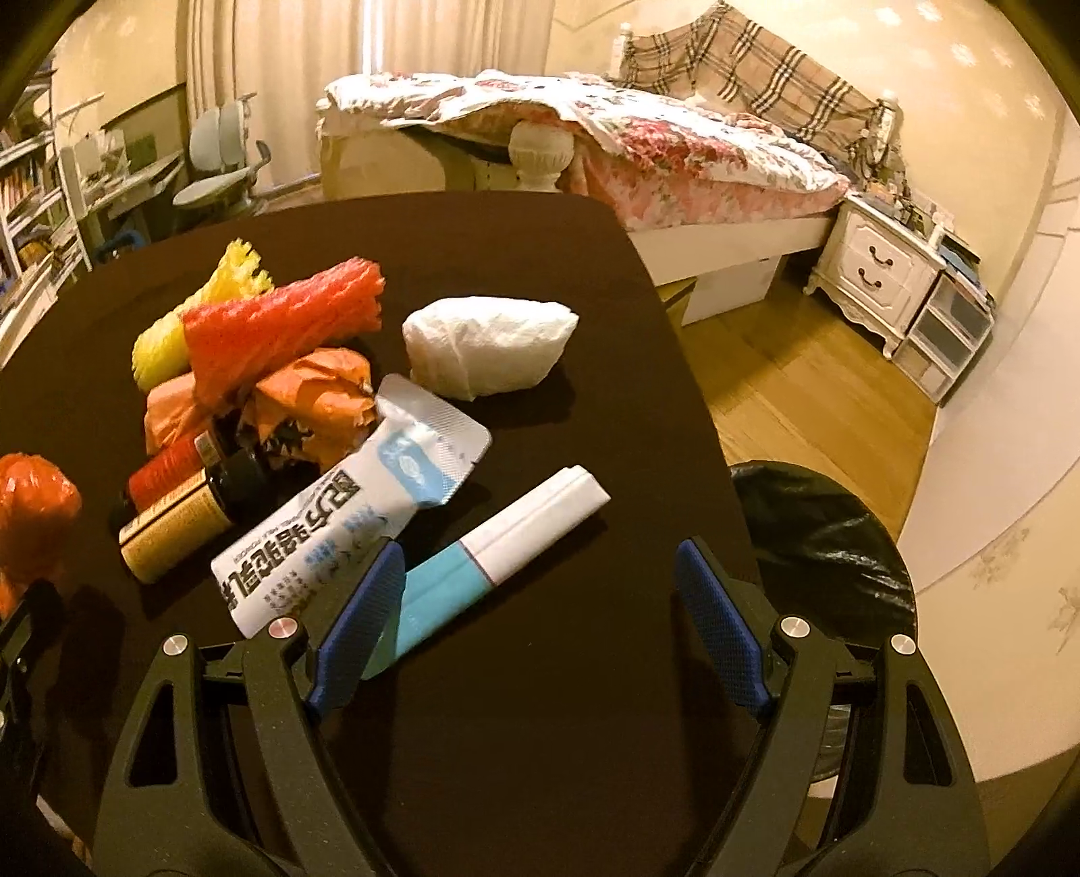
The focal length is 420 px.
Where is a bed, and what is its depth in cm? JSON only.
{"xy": [642, 142], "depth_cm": 55.3}
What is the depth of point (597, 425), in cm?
16.2
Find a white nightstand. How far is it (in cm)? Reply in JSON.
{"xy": [878, 264], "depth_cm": 118.8}
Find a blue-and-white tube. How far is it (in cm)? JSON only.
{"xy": [500, 547], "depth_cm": 11.6}
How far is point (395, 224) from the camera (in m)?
0.278
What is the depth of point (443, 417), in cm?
13.0
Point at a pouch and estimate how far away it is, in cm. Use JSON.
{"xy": [338, 533], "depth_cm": 10.1}
